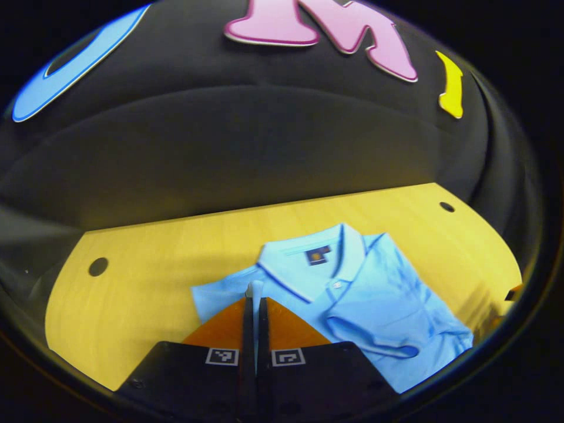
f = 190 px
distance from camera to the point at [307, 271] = 24.5 cm
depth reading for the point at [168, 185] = 24.3 cm
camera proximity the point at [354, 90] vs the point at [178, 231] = the point at [354, 90]
